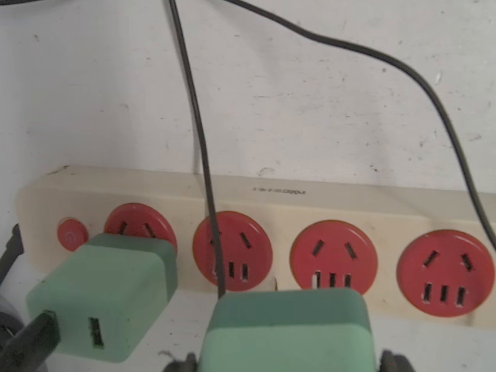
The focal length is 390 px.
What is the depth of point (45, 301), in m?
0.141
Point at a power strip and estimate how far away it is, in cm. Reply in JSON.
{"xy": [392, 242], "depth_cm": 15.9}
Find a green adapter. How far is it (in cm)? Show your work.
Pixel: (107, 294)
Edges: (73, 252), (144, 333)
Span in the image = √((144 − 73)² + (333 − 252)²) = 108 px
True span ≈ 4.2 cm
Depth = focal length × true span ÷ span in the image = 390 × 4.2 ÷ 108 = 15.2 cm
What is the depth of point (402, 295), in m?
0.164
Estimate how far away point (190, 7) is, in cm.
18.1
